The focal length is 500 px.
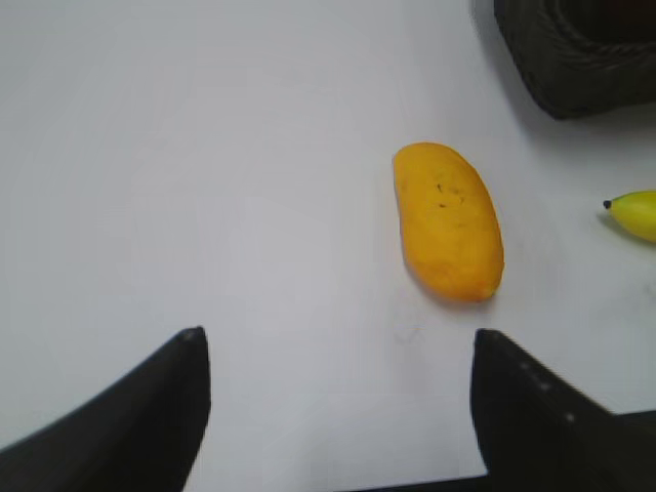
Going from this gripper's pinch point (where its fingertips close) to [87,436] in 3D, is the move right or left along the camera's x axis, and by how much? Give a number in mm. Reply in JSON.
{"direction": "left", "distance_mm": 38}

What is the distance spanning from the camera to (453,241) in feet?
1.099

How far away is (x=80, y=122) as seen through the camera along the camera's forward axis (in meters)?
0.440

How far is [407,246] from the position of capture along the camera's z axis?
1.174ft

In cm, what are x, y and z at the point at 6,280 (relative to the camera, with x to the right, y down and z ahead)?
(-23.9, 3.6, 37.3)

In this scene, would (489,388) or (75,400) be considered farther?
(75,400)

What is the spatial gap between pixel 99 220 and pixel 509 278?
0.318 metres

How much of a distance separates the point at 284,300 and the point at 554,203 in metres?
0.229

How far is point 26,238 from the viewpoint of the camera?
38.9cm

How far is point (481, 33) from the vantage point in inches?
19.33

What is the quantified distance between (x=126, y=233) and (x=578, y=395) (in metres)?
0.365

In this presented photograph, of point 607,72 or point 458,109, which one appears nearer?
point 607,72

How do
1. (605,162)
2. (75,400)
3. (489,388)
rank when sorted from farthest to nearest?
(605,162) > (75,400) > (489,388)

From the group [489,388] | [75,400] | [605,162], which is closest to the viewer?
[489,388]

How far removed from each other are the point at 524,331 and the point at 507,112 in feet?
0.652

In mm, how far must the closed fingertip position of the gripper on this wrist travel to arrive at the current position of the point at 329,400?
231

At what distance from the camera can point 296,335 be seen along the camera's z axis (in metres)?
0.356

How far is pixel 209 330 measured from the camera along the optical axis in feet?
1.171

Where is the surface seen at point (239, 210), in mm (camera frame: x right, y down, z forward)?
(-73, -17, 402)

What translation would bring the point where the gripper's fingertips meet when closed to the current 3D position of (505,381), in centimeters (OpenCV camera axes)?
(3.2, -0.3, -2.2)

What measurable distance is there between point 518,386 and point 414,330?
27.0cm

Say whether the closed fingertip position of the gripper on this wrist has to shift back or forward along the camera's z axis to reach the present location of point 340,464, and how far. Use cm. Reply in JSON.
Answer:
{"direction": "forward", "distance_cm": 19.9}

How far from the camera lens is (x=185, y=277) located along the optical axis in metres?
0.376

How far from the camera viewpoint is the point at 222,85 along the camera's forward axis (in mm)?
460

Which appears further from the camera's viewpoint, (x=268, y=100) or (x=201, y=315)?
(x=268, y=100)

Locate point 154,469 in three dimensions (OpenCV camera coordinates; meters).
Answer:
(-0.031, 0.042, 0.089)

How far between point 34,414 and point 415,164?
312 millimetres
